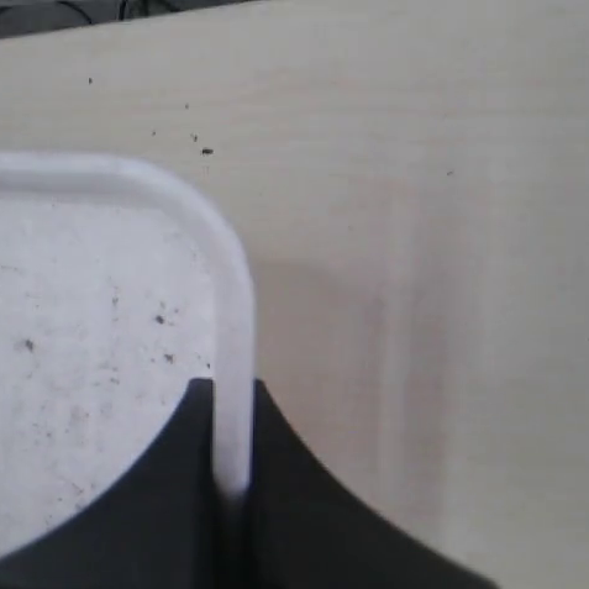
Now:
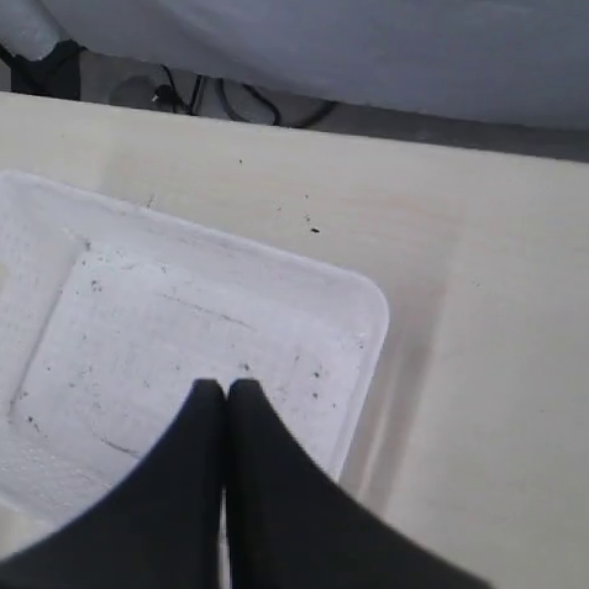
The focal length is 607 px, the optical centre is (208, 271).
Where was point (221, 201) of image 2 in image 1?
[78, 142]
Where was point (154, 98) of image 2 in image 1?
hidden
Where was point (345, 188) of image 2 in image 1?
[235, 80]
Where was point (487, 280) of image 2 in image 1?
[461, 165]
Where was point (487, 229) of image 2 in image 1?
[447, 87]
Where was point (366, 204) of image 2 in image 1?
[268, 96]
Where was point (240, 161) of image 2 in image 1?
[90, 79]
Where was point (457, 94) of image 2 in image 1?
out of view
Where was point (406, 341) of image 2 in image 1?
[362, 281]
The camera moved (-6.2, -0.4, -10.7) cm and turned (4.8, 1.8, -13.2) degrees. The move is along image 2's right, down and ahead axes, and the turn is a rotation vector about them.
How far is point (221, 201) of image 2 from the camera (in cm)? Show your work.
Match in image 1: (78, 142)
Lens distortion: small
Without the rotation = (78, 142) rotated by (-4.8, -1.8, 13.2) degrees = (87, 165)
Parallax in x = 87 − 221 = -134 px
Pixels from centre = 87 − 208 = -121 px
Depth = (focal length × move right − pixels from centre × move ahead) ÷ parallax = (607 × (-6.2) − (-121) × (-10.7)) ÷ (-134) = (-3763.4 − 1294.7) ÷ (-134) = -5058.1 ÷ (-134) = 37.7 cm
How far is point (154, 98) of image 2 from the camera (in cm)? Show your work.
Match in image 1: hidden, so can't triangulate
Depth ≈ 101.0 cm
